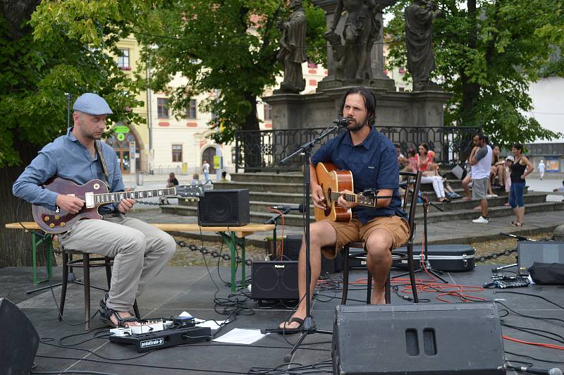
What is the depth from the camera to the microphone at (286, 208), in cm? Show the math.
Opposite edges: (269, 208), (303, 208)
Physical span parallel to the image plane ≈ 36.7 cm
Span in pixels = 303 − 269 = 34 px
Focal length ≈ 660 px
Distance = focal length × physical span ÷ span in pixels = 660 × 36.7 ÷ 34 = 712.4 cm
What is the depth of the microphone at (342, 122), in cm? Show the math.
Opposite edges: (335, 125), (349, 120)
Physical span parallel to the image plane ≈ 12.3 cm
Span in pixels = √((349 − 335)² + (125 − 120)²) = 15 px
Distance = focal length × physical span ÷ span in pixels = 660 × 12.3 ÷ 15 = 541.2 cm
